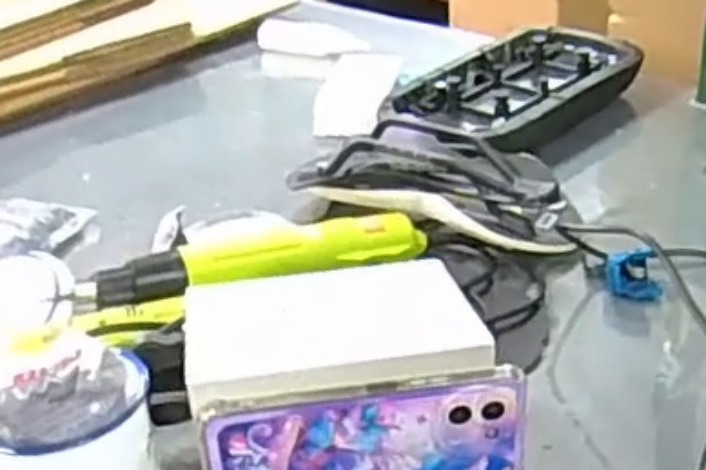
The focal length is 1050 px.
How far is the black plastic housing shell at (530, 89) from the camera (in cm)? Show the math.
Edge pixels: (388, 111), (642, 54)
Actual span ≈ 25.1 cm
Apparent span = √((642 - 388)² + (111 - 54)²) = 260 px
Depth = focal length × actual span / apparent span = 1050 × 25.1 / 260 = 101.4 cm
